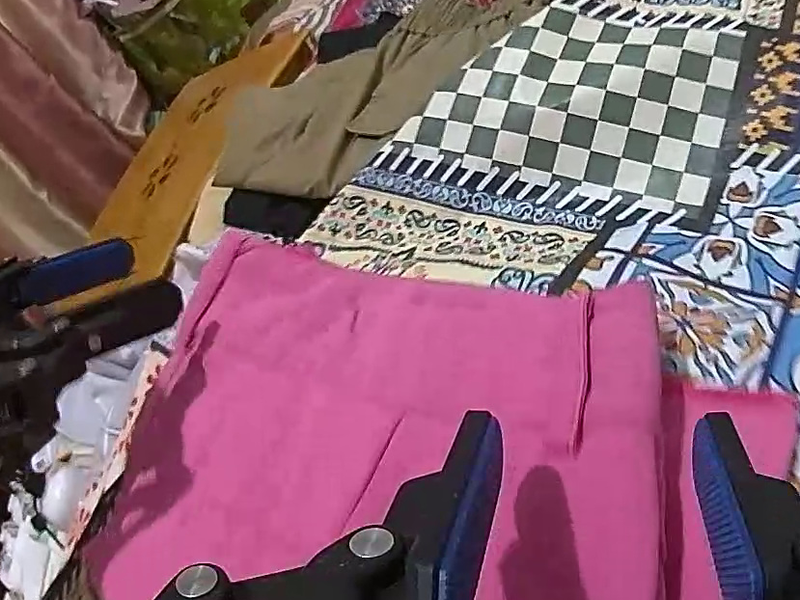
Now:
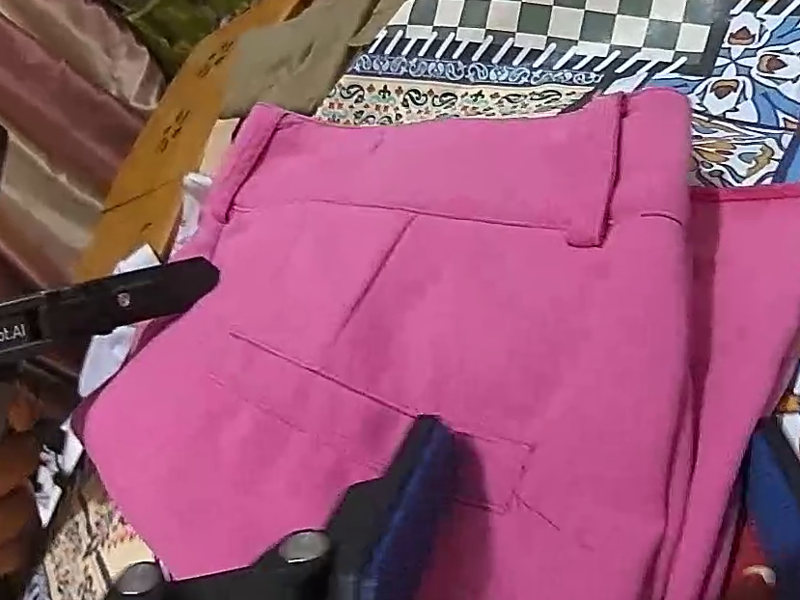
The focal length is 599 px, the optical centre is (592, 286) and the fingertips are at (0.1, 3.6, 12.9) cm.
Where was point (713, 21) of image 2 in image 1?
[714, 173]
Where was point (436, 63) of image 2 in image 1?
[441, 187]
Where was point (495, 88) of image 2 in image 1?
[498, 221]
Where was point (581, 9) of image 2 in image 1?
[587, 149]
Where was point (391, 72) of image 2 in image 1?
[395, 189]
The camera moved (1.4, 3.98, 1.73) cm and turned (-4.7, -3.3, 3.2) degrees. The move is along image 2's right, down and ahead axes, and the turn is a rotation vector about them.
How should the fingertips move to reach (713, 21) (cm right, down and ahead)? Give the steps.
Same point in image 1: (714, 173)
Lens distortion: too large to triangulate
Estimated depth ≈ 24.1 cm
Right of the camera ≈ 5.3 cm
Down from the camera ≈ -11.6 cm
Offset = (right, down, depth) − fingertips = (5.3, -11.6, 24.1) − (0.1, 3.6, 12.9) = (5.2, -15.2, 11.2) cm
Would closing now pinch that exact spot? no
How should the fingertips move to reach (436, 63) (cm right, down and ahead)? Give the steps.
Same point in image 1: (441, 187)
Lens distortion: too large to triangulate
Estimated depth ≈ 27.1 cm
Right of the camera ≈ -7.6 cm
Down from the camera ≈ -10.9 cm
Offset = (right, down, depth) − fingertips = (-7.6, -10.9, 27.1) − (0.1, 3.6, 12.9) = (-7.7, -14.5, 14.2) cm
Would closing now pinch that exact spot? no
